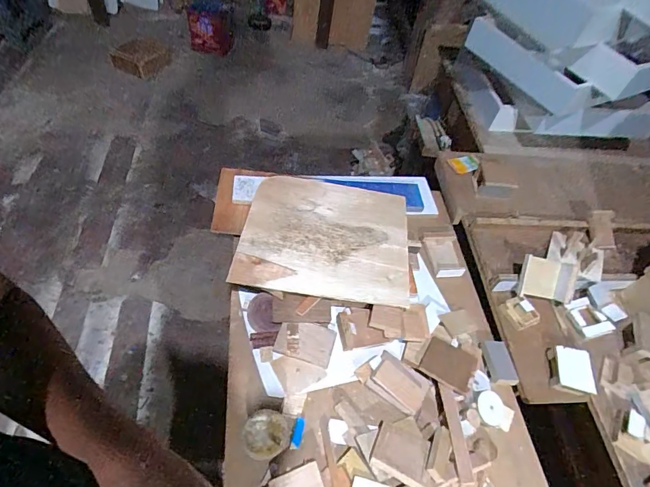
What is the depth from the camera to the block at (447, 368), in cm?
73.9
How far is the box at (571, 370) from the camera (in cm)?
75.3
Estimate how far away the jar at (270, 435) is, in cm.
63.0
